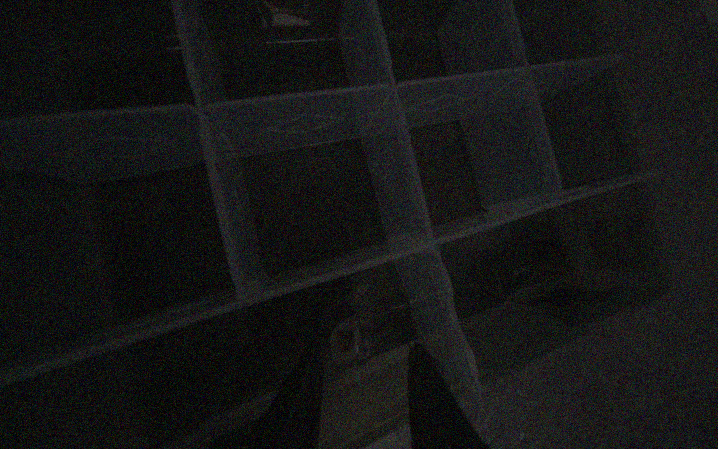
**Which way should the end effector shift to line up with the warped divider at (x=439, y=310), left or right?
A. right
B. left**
A.

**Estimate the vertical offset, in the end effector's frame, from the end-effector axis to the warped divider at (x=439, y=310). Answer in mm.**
3 mm up

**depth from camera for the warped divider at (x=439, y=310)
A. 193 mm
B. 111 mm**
B.

